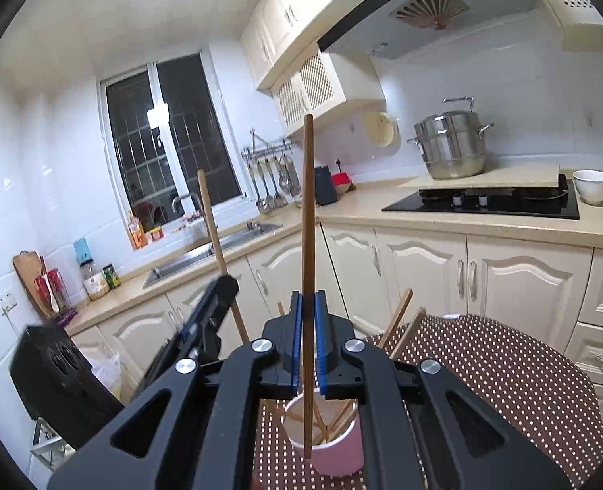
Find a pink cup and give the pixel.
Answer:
(338, 448)

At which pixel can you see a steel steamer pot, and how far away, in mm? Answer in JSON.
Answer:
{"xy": [449, 147], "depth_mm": 714}

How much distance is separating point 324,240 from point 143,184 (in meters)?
1.327

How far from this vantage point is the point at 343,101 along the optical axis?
1109 mm

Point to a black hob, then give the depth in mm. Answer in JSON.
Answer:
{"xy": [481, 201], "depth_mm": 593}

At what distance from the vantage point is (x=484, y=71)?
639 mm

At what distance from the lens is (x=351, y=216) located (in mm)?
1051

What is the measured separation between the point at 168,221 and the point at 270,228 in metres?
0.809

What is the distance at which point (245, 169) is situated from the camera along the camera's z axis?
1.694 meters

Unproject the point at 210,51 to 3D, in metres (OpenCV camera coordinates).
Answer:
(-0.745, -1.529, 1.391)

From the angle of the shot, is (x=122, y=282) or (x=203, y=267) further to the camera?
(x=122, y=282)

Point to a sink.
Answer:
[208, 250]

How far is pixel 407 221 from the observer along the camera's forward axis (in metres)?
0.778

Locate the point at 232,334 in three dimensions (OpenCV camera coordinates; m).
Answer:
(-0.350, 0.454, 1.148)

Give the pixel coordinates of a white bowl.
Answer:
(591, 185)

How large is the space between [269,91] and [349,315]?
1.753 metres

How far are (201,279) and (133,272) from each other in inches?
28.90

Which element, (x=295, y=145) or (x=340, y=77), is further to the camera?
(x=295, y=145)

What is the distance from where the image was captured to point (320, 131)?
1.823 meters

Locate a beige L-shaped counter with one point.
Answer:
[366,206]

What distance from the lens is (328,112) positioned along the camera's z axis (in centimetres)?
127.8

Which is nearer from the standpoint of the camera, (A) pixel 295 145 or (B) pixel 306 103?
(B) pixel 306 103

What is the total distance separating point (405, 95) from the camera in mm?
1087
